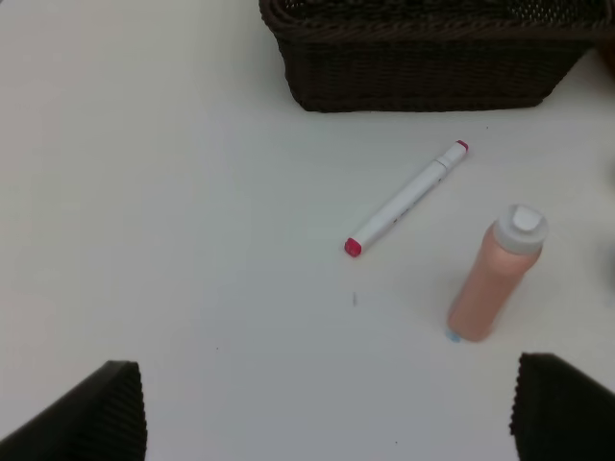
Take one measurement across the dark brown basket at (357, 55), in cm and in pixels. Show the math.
Physical size ≈ 23.2 cm
Opposite edges: (282, 56), (580, 56)
Size in pixels = 580 − 282 = 298 px
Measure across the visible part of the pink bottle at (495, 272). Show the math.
Physical size ≈ 2.7 cm
Opposite edges: (474, 262), (518, 284)
Size in pixels = √((518 − 474)² + (284 − 262)²) = 49 px
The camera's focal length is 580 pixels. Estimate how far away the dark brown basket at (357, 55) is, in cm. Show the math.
Distance = focal length × physical size ÷ size in pixels = 580 × 23.2 ÷ 298 = 45.2 cm
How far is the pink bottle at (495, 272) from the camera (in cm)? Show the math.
Distance = focal length × physical size ÷ size in pixels = 580 × 2.7 ÷ 49 = 32.0 cm
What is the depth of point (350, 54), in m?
0.44
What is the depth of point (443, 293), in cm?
42.5
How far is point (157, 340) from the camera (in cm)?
39.6
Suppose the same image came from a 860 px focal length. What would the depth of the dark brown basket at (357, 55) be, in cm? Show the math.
Distance = focal length × physical size ÷ size in pixels = 860 × 23.2 ÷ 298 = 67.0 cm
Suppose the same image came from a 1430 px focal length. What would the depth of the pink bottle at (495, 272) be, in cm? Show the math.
Distance = focal length × physical size ÷ size in pixels = 1430 × 2.7 ÷ 49 = 78.8 cm
